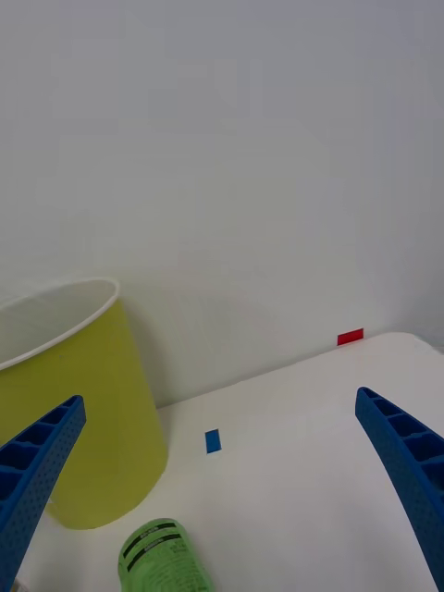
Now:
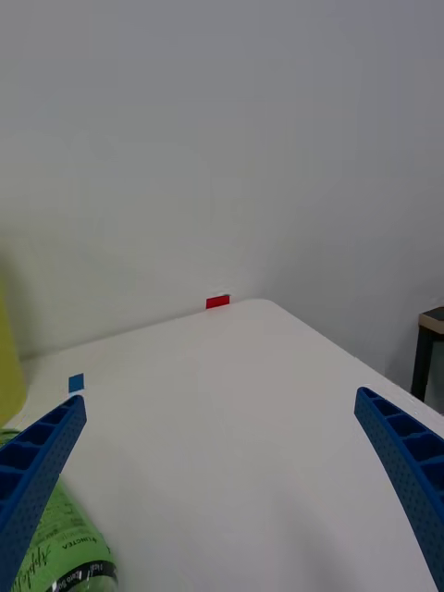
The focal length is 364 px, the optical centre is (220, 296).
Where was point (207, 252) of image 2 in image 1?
[336, 288]
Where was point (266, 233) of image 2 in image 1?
[405, 258]
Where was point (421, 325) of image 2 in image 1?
out of view
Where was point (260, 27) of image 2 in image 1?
[390, 24]
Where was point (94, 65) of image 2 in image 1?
[207, 119]
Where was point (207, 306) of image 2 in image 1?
[339, 343]
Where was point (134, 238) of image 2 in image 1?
[258, 283]
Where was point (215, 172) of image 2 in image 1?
[342, 202]
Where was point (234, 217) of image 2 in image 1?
[365, 247]
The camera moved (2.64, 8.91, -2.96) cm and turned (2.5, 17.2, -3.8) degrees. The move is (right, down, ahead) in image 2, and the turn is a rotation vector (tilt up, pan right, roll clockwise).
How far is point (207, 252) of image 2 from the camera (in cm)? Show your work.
Match in image 1: (336, 288)
Lens distortion: small
With the camera's turn undone = (336, 288) rotated by (-2.5, -17.2, 3.8) degrees = (223, 308)
Parallax in y = 308 - 252 = 56 px
Pixels from centre = 308 - 296 = 12 px
Depth = (focal length × move down - pixels from centre × move ahead) / parallax = (364 × 8.91 - 12 × (-2.96)) / 56 = (3243.24 - (-35.52)) / 56 = 3278.76 / 56 = 58.5 cm
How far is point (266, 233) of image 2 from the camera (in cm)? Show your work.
Match in image 1: (405, 258)
Lens distortion: small
With the camera's turn undone = (405, 258) rotated by (-2.5, -17.2, 3.8) degrees = (284, 285)
Parallax in y = 285 - 233 = 52 px
Pixels from centre = 285 - 296 = -11 px
Depth = (focal length × move down - pixels from centre × move ahead) / parallax = (364 × 8.91 - (-11) × (-2.96)) / 52 = (3243.24 - 32.56) / 52 = 3210.68 / 52 = 61.7 cm
